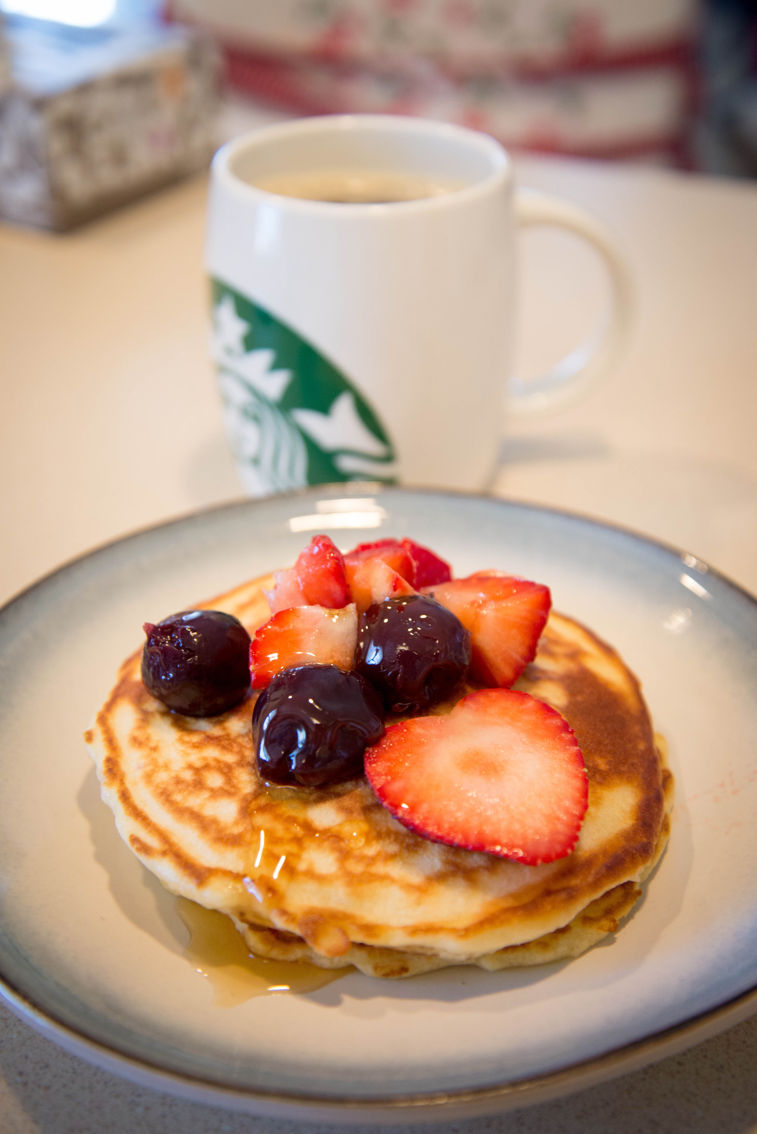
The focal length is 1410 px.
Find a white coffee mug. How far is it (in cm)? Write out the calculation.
Position in the image: (380, 305)
Edge pixels: (257, 132), (492, 472)
Span in the image = √((492 − 257)² + (472 − 132)²) = 413 px
Actual span ≈ 11.1 cm
Distance = focal length × actual span ÷ span in the image = 1410 × 11.1 ÷ 413 = 37.9 cm
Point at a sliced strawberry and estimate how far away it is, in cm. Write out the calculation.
Position in the image: (485, 776)
Edge pixels: (365, 755), (587, 794)
Span in the image = √((587 − 365)² + (794 − 755)²) = 225 px
Actual span ≈ 4.4 cm
Distance = focal length × actual span ÷ span in the image = 1410 × 4.4 ÷ 225 = 27.6 cm
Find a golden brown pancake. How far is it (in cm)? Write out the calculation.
Position in the image: (362, 849)
Edge pixels: (117, 818), (665, 840)
Span in the image = √((665 − 117)² + (840 − 818)²) = 548 px
Actual span ≈ 10.6 cm
Distance = focal length × actual span ÷ span in the image = 1410 × 10.6 ÷ 548 = 27.3 cm
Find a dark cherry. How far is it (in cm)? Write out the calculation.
Position in the image: (315, 726)
Edge pixels: (255, 755), (376, 694)
Span in the image = √((376 − 255)² + (755 − 694)²) = 136 px
Actual span ≈ 2.6 cm
Distance = focal length × actual span ÷ span in the image = 1410 × 2.6 ÷ 136 = 27.0 cm
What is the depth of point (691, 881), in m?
0.28
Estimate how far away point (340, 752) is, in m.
0.28
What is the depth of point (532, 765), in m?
0.28
